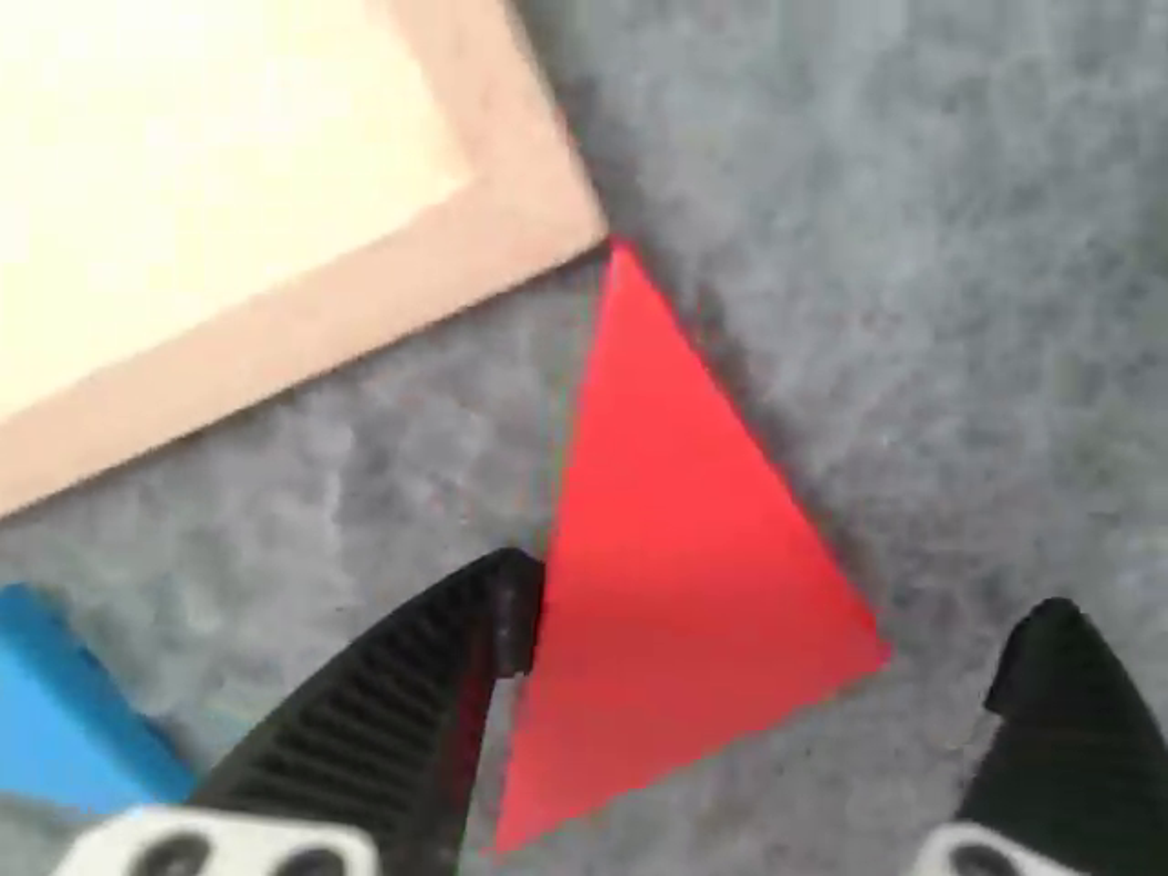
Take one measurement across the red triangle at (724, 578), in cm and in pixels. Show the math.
True size ≈ 4.3 cm
Endpoints: (551, 545), (864, 606)
Size in the image = √((864 − 551)² + (606 − 545)²) = 319 px
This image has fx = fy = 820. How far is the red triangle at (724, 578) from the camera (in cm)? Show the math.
Distance from the camera = focal length × true size / size in the image = 820 × 4.3 / 319 = 11.1 cm
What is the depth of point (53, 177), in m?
0.087
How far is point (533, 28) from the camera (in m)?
0.085
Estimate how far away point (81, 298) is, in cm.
9.3
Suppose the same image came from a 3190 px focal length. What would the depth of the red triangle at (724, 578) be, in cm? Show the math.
Distance from the camera = focal length × true size / size in the image = 3190 × 4.3 / 319 = 43.0 cm
